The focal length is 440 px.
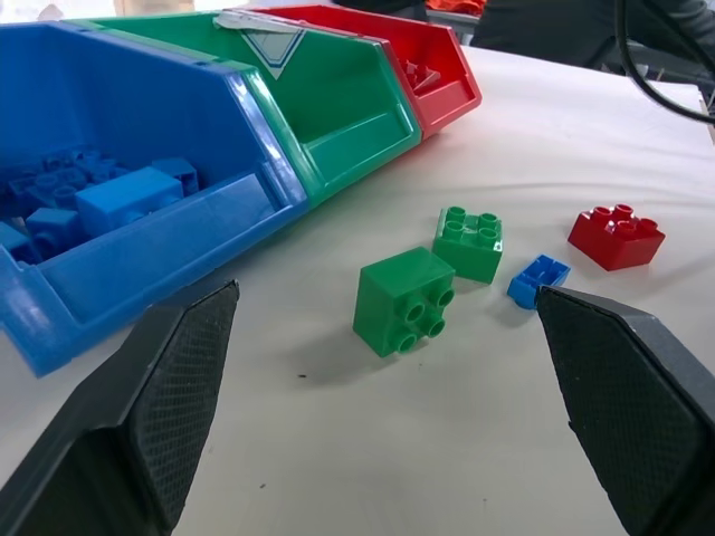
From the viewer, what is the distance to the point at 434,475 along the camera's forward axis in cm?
13.0

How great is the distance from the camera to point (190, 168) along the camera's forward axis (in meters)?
0.204

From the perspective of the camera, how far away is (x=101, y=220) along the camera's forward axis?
0.148m

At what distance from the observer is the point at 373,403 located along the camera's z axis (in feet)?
0.494

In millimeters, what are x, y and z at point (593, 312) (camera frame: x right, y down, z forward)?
(44, 8, 80)

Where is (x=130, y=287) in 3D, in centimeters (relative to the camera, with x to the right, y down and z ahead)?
(-7.0, 0.6, 13.5)

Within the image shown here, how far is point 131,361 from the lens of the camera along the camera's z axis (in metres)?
0.065

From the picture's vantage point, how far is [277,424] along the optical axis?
140 mm

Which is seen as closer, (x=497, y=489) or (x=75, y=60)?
(x=497, y=489)

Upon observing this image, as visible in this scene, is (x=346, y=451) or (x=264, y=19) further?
(x=264, y=19)

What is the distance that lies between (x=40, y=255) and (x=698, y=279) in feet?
1.019

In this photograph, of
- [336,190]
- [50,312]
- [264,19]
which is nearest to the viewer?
[50,312]

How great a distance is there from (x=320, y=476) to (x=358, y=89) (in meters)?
0.237

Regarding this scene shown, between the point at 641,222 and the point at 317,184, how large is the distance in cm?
17.2

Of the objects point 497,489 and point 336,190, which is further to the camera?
point 336,190

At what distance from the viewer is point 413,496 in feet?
0.407

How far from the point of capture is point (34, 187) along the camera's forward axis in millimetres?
204

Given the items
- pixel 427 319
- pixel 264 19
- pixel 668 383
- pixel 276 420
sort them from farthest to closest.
pixel 264 19 → pixel 427 319 → pixel 276 420 → pixel 668 383

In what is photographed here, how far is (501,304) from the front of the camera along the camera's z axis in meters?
0.201

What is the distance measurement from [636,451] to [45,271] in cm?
14.4

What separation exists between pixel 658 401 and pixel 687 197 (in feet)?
1.064

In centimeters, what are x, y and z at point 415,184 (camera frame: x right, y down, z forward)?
(3.8, -5.5, 28.6)

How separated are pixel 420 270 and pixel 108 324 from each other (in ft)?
0.337
